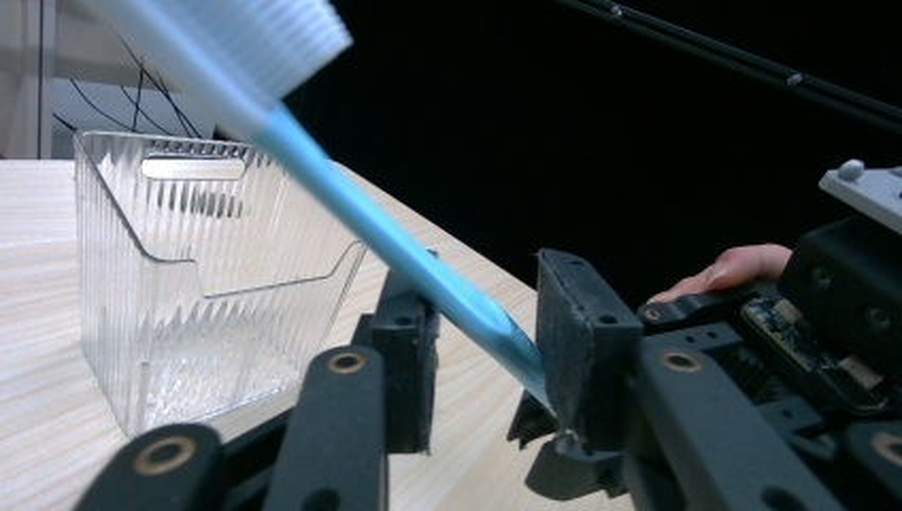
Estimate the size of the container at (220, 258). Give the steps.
True span ≈ 14.2 cm
Edge pixels: (218, 141), (226, 409)
Span in the image = √((226 - 218)² + (409 - 141)²) = 268 px
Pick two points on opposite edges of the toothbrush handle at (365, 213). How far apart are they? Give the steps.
True span ≈ 7.2 cm
Edge pixels: (268, 123), (544, 379)
Span in the image = √((544 - 268)² + (379 - 123)²) = 376 px
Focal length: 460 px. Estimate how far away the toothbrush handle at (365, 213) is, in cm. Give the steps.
Depth = focal length × true span / span in the image = 460 × 7.2 / 376 = 8.8 cm
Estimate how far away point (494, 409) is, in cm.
32.8
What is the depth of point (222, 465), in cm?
5.6
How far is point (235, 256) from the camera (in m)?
0.29
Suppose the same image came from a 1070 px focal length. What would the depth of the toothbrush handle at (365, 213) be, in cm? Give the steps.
Depth = focal length × true span / span in the image = 1070 × 7.2 / 376 = 20.5 cm
